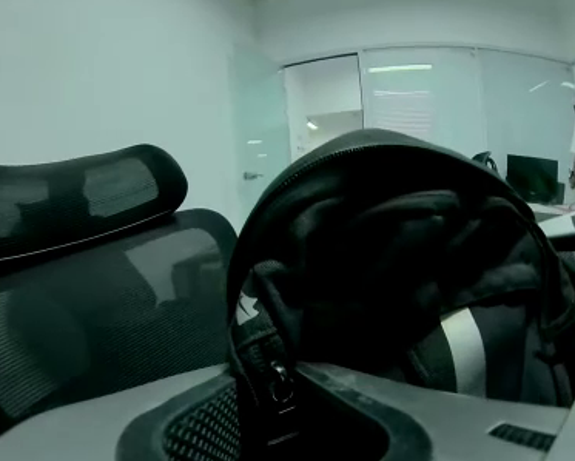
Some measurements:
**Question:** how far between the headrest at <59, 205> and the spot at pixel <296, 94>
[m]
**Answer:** 3.50

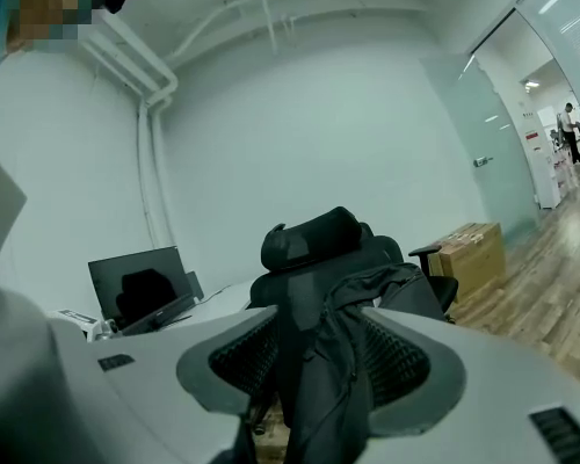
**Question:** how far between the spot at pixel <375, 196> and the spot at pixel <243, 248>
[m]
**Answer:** 1.36

